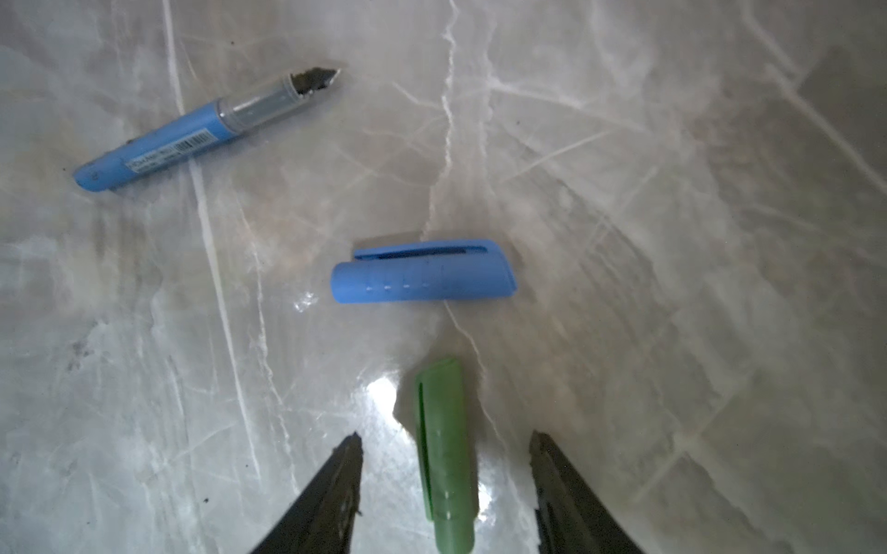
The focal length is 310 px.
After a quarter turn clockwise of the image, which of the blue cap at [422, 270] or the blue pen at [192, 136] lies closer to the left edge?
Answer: the blue cap
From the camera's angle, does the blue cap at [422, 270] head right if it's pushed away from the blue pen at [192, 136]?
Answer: yes
